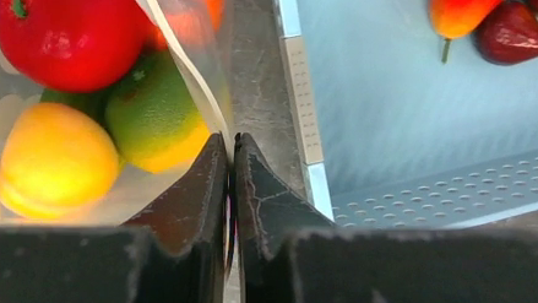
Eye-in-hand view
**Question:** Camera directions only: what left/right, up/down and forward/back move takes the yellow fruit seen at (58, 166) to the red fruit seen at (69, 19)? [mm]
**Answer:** 6 mm to the right / 72 mm up / 1 mm back.

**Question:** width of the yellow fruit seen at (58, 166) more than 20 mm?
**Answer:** Yes.

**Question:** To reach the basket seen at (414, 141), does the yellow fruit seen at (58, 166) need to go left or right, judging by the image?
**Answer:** Right.

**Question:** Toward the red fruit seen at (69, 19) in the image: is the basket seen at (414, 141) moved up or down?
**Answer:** Up.

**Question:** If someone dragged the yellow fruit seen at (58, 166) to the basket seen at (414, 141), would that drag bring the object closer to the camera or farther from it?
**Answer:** Farther.

